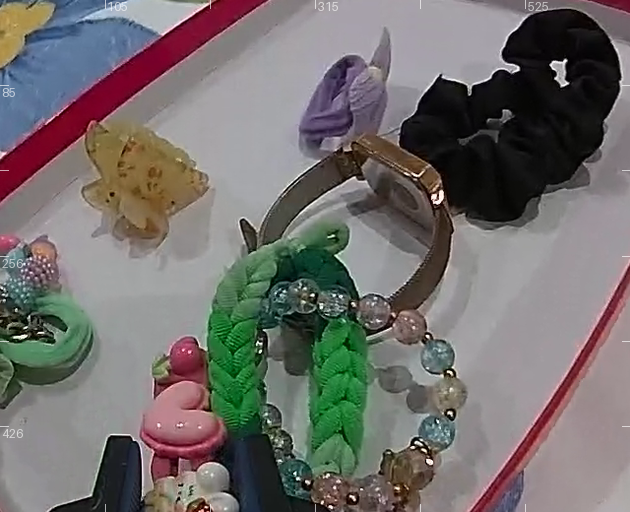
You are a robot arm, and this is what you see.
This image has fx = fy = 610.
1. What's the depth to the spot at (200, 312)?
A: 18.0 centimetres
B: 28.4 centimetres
A
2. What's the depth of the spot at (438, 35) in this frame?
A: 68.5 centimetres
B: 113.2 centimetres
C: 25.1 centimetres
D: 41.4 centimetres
C
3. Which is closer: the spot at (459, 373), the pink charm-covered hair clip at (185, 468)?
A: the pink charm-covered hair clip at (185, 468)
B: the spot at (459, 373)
A
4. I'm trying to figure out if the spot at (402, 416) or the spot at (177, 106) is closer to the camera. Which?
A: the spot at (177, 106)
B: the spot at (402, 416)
B
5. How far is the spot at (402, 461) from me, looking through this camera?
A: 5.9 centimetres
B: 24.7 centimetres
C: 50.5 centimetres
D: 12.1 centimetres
D
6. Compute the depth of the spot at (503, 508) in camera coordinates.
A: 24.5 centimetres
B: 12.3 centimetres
B
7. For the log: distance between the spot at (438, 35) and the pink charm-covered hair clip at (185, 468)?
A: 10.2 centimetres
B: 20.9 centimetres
B
